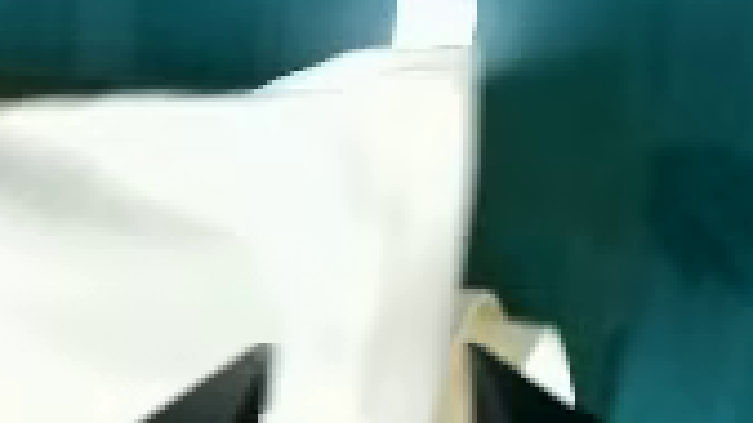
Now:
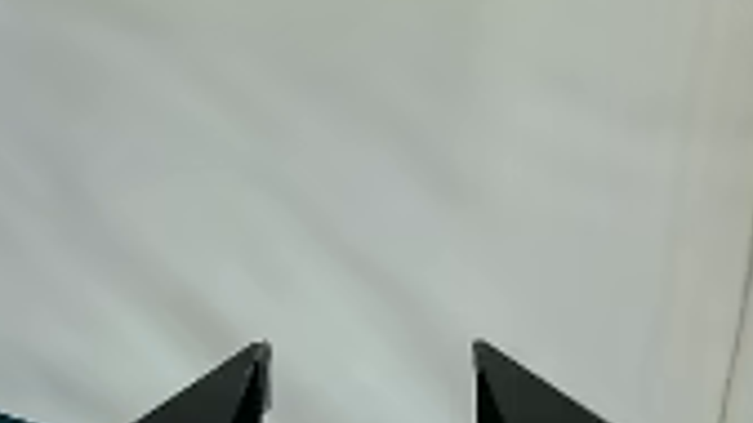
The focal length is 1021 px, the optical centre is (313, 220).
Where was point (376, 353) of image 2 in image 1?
out of view
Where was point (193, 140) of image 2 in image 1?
out of view
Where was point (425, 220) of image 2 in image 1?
out of view
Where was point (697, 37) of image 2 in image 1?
out of view
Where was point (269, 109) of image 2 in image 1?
out of view
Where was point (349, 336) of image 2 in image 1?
out of view
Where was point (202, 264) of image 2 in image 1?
out of view
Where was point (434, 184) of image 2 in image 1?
out of view
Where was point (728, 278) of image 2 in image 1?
out of view
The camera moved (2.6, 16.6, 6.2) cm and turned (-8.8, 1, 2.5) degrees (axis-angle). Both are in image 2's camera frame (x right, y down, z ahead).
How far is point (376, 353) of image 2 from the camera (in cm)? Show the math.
In image 1: out of view, so can't triangulate
Depth: about 32.4 cm
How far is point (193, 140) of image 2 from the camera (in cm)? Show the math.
In image 1: out of view, so can't triangulate
Depth: about 33.0 cm
